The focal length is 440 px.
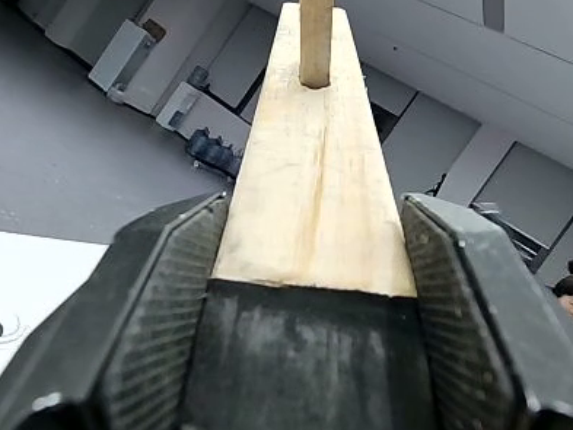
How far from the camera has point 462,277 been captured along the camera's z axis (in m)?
0.063

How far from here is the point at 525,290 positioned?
0.059 metres

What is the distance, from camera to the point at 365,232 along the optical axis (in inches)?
3.74

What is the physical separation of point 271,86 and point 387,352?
9.5 centimetres

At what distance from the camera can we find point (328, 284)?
0.277 ft

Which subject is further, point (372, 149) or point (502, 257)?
point (372, 149)

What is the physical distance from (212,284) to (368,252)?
0.031 m

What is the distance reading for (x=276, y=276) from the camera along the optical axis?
8.6 centimetres

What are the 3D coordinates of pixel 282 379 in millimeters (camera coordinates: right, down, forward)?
(-1, 27, 74)

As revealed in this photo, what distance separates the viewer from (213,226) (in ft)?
0.298

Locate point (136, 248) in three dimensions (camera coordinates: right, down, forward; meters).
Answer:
(-0.023, 0.005, 0.070)

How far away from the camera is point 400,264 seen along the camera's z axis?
8.8 centimetres

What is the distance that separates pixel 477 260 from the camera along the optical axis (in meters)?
0.063

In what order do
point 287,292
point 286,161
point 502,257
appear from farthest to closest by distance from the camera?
point 286,161, point 287,292, point 502,257

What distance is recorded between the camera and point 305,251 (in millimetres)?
91

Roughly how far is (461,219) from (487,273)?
1.5 cm

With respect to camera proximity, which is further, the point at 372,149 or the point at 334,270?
the point at 372,149

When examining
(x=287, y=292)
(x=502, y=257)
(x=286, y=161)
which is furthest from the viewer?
(x=286, y=161)

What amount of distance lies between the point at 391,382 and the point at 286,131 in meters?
0.074

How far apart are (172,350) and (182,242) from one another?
0.66 inches

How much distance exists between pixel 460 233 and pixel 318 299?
0.094ft

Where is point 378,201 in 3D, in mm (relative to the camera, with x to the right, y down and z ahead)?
(22, -3, 103)

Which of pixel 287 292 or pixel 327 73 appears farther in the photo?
pixel 327 73
